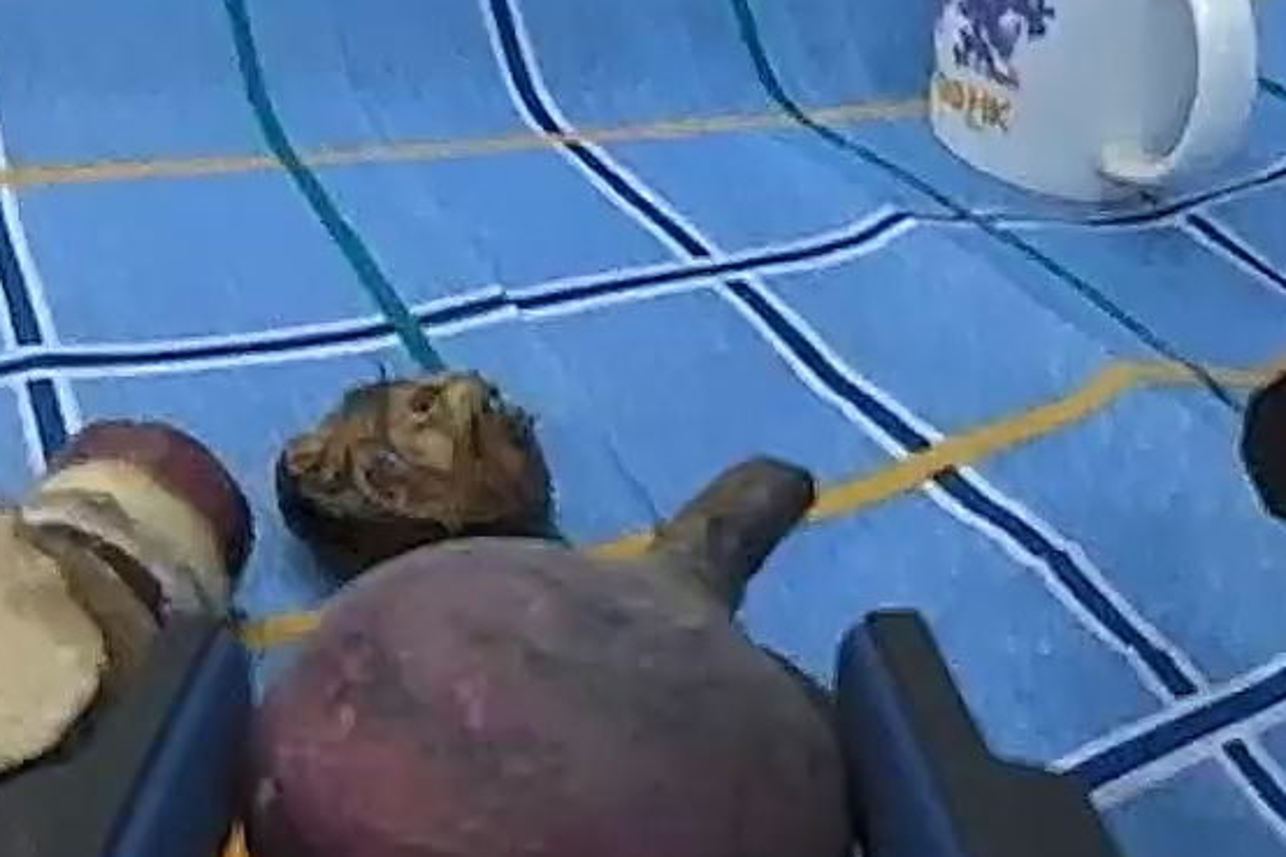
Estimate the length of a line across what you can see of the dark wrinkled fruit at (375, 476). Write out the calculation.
Physical size: about 4.4 cm
Endpoints: (279, 496), (538, 443)
Apparent size = sqrt((538 - 279)^2 + (496 - 443)^2) = 264 px
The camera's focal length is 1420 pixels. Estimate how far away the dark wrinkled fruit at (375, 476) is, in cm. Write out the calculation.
Depth = focal length * physical size / apparent size = 1420 * 4.4 / 264 = 23.7 cm
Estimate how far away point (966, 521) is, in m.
0.252
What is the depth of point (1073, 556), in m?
0.242
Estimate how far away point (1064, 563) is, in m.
0.240
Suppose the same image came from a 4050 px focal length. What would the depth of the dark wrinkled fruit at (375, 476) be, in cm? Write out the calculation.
Depth = focal length * physical size / apparent size = 4050 * 4.4 / 264 = 67.5 cm
